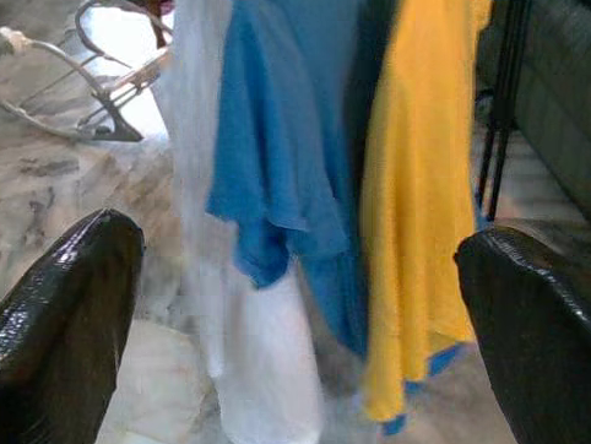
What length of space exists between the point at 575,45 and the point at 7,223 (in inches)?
51.18

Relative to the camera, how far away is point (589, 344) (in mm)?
69

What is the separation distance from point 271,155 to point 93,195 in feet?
3.397

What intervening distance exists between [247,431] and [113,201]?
80.2cm

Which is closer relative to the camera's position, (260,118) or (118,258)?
(118,258)

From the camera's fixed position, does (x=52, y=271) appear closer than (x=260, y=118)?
Yes

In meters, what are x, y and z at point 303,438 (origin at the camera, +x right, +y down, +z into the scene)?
(0.008, 0.248, 0.569)

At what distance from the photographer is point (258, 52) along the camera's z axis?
0.308 meters

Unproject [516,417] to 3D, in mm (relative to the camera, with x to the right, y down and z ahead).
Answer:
(37, 33, 87)

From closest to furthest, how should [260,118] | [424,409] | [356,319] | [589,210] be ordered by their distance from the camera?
[260,118]
[356,319]
[424,409]
[589,210]

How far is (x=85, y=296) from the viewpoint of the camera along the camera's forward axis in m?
0.069

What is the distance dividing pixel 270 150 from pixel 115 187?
1.034 meters

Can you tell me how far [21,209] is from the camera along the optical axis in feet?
3.957

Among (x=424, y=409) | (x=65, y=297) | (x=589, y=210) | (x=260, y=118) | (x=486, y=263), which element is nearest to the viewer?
(x=65, y=297)

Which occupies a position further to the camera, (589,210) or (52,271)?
(589,210)

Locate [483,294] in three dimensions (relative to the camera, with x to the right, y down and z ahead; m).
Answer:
(0.036, 0.014, 0.098)

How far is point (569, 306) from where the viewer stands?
7.2cm

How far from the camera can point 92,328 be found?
70 millimetres

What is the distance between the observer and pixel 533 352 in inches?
3.22

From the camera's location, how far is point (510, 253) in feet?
0.290

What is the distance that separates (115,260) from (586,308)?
71mm

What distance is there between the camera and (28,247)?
3.637ft
